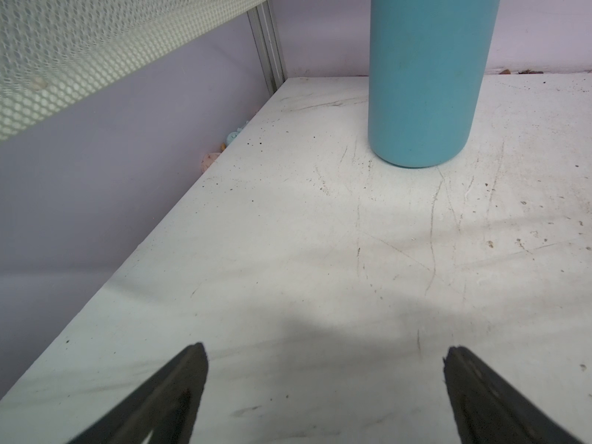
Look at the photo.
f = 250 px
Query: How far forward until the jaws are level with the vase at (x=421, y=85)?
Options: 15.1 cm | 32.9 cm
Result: 15.1 cm
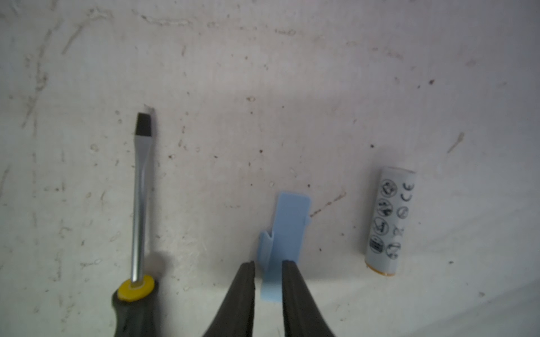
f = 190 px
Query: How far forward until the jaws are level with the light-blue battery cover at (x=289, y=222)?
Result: 1.2 cm
